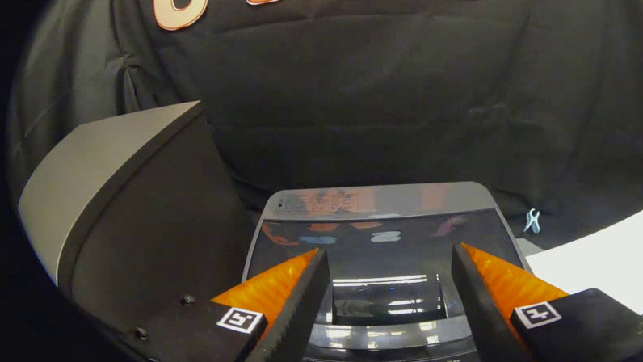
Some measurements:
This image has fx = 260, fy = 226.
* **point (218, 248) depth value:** 348 mm.
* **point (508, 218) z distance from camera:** 1028 mm.
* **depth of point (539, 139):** 711 mm.
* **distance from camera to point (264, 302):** 103 mm.
